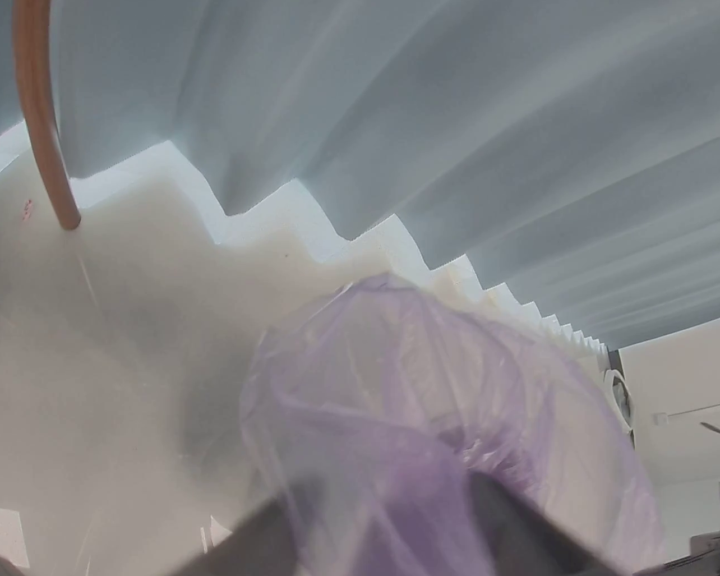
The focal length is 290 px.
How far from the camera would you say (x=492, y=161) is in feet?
1.324

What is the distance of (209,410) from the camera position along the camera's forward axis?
0.288 meters

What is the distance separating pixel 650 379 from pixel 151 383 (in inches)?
98.19

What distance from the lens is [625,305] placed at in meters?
0.825

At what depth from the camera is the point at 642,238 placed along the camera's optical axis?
0.484 meters

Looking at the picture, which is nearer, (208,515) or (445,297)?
(208,515)

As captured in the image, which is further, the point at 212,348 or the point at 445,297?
the point at 445,297

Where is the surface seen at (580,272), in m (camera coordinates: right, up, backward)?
(0.563, 0.057, -0.628)

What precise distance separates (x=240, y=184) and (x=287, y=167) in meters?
0.077

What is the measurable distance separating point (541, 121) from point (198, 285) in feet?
1.644

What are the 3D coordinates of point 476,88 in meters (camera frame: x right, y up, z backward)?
(0.106, 0.196, -0.242)

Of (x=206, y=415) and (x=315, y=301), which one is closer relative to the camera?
(x=206, y=415)

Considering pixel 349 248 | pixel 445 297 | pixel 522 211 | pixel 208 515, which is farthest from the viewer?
pixel 445 297

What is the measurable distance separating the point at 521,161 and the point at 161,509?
0.624 m

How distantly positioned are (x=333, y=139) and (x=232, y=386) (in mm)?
332

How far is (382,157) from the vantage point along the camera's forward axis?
1.114ft

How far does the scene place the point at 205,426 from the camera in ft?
0.912

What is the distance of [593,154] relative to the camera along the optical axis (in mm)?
309

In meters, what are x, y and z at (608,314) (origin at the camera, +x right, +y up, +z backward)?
(0.980, -0.076, -0.908)

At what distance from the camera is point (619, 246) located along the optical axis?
526mm

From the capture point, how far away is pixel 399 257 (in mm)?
576

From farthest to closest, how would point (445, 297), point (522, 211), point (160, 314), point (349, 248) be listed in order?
point (445, 297) → point (349, 248) → point (522, 211) → point (160, 314)

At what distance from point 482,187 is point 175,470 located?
0.556 meters
